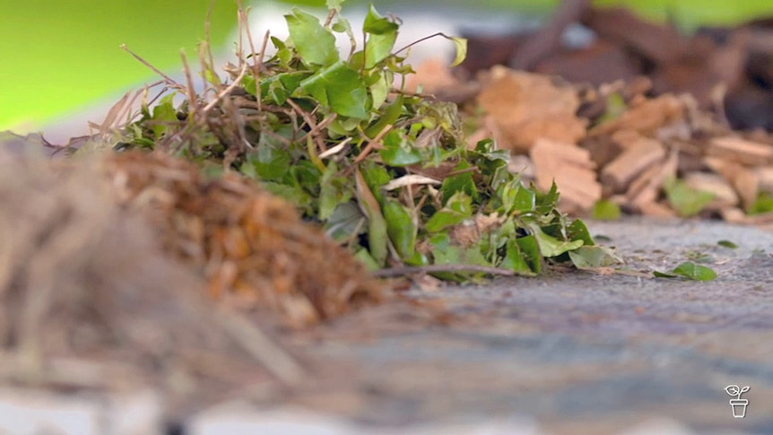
the wood chip at (x=531, y=108), width
Give it in m. -> 0.051
